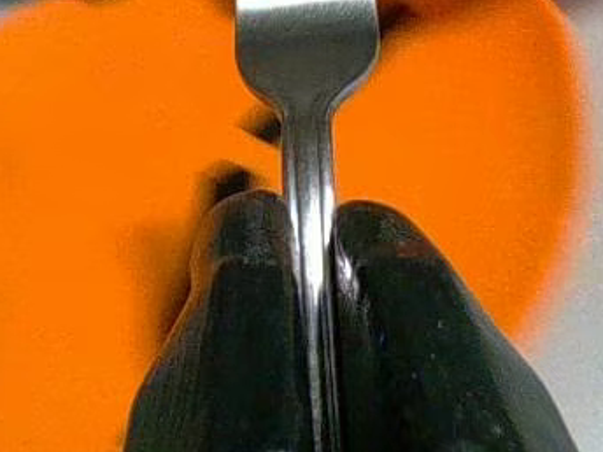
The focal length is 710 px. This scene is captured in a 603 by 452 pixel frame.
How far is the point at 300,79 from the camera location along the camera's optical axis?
11.3 cm

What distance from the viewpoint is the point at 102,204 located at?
0.708ft

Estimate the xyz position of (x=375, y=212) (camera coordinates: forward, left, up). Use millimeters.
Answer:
(90, -9, 2)

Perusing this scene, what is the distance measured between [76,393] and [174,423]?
125mm

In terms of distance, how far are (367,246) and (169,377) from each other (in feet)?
0.087

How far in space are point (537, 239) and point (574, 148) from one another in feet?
0.096

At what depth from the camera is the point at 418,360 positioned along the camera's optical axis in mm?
65

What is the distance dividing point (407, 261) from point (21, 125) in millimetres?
199

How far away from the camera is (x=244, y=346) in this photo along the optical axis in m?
0.065

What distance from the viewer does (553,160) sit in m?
0.189

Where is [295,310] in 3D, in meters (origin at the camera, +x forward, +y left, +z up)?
(0.072, 0.001, -0.008)

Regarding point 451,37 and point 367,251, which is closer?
point 367,251

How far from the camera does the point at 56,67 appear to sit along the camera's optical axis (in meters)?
0.253

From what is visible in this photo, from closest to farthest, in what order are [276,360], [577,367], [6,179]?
[276,360], [577,367], [6,179]

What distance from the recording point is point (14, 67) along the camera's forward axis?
0.825 ft

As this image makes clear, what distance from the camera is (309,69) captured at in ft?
0.372

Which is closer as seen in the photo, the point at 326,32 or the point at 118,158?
the point at 326,32

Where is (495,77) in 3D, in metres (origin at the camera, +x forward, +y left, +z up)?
(0.213, -0.058, 0.044)

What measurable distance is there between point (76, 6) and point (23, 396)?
15.7cm

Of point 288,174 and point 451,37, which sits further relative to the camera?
point 451,37

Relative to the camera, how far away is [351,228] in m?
0.086

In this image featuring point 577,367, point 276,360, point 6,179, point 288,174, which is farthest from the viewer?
point 6,179

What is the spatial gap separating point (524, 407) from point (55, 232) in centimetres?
17.4
